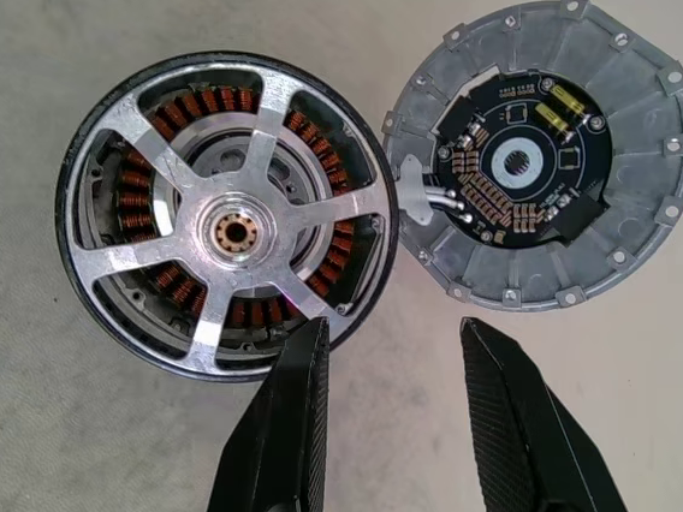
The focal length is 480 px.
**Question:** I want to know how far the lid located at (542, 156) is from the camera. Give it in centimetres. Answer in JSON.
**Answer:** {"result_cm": 13.2}

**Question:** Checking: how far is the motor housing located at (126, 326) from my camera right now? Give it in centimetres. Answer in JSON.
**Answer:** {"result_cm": 11.5}

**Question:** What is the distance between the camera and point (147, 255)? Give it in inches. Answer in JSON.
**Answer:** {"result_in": 4.5}

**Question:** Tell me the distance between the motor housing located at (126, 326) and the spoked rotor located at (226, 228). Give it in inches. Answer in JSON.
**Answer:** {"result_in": 1.3}

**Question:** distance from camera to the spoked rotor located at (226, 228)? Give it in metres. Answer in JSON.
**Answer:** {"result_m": 0.117}

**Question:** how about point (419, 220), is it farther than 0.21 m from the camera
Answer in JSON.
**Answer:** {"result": false}

